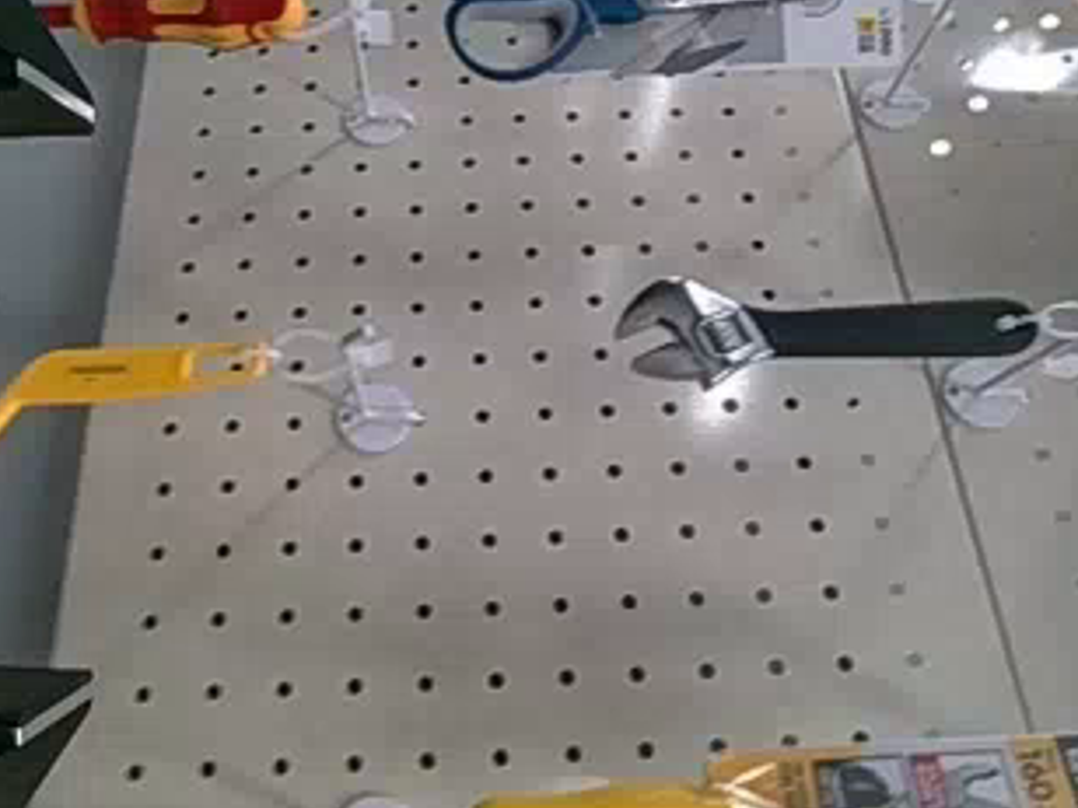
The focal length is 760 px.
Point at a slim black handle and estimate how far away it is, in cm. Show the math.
Location: (911, 330)
Edge pixels: (761, 327), (1034, 327)
Apparent size = 1034 − 761 = 273 px
Physical size ≈ 9.9 cm
Distance from the camera = focal length × physical size ÷ apparent size = 760 × 9.9 ÷ 273 = 27.6 cm
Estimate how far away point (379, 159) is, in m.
0.41
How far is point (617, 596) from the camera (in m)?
0.32
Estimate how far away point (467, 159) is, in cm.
40.6
